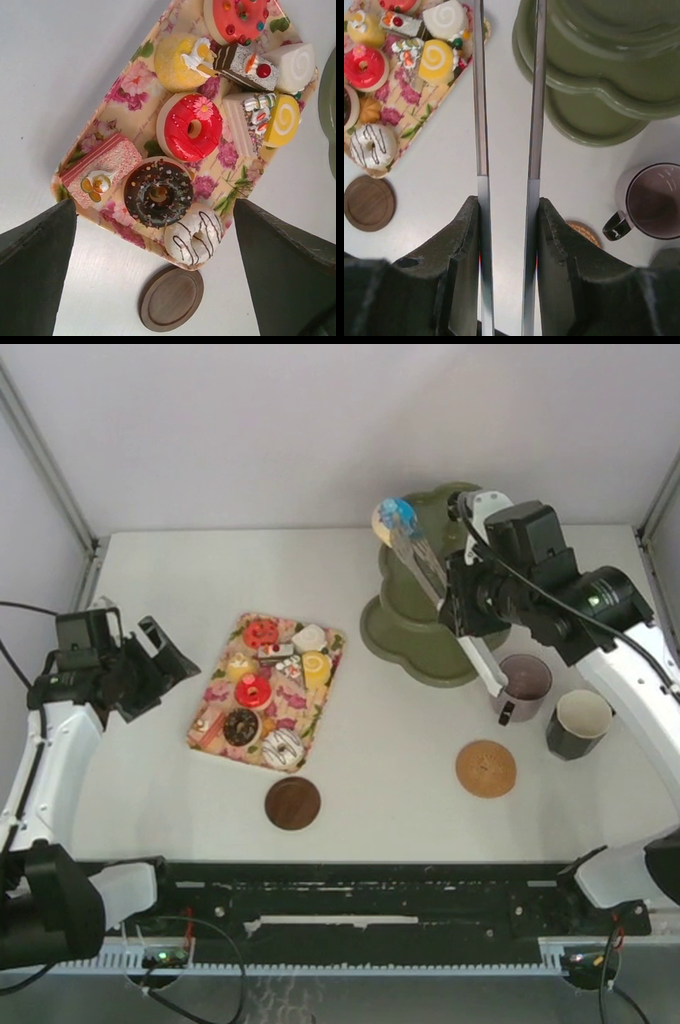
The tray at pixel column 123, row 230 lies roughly 6.5 inches from the fingertips.
